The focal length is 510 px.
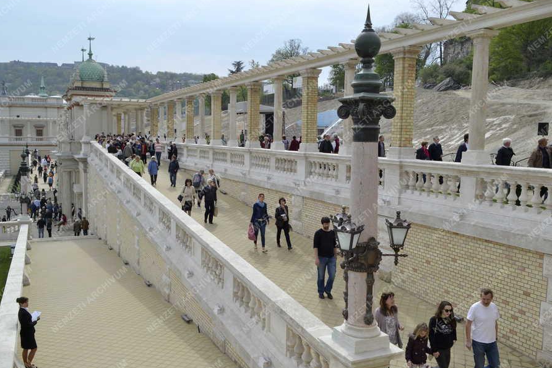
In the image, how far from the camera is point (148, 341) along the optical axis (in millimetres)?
9881

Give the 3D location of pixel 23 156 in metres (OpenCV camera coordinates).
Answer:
(-21.13, -2.33, 42.00)

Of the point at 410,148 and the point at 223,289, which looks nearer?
the point at 223,289

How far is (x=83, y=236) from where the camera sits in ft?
85.7

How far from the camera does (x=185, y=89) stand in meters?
30.0

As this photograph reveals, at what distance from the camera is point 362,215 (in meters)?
5.35

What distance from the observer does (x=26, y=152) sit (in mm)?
53632

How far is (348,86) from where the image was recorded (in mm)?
15072

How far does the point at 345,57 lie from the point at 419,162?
550cm

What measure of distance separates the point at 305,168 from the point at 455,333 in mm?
8550

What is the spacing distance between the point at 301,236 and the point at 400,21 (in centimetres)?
5522

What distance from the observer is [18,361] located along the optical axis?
28.7 feet

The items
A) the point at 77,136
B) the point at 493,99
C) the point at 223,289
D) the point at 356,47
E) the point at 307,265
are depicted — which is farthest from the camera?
the point at 77,136

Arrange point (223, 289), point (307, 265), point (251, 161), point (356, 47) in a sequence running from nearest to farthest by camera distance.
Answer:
point (356, 47) → point (223, 289) → point (307, 265) → point (251, 161)

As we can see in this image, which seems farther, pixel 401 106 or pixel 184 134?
pixel 184 134

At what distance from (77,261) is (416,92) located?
30245 millimetres

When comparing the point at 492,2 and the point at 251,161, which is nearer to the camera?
the point at 251,161

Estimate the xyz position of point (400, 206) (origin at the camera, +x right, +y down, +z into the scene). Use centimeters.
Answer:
(271, 50, 1119)

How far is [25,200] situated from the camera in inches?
1249

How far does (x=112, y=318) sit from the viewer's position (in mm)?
11681

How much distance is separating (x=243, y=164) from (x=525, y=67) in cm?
2872

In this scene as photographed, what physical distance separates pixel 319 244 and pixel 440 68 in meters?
43.0

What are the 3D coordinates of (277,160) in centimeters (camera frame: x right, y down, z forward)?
(5, -78, 1686)
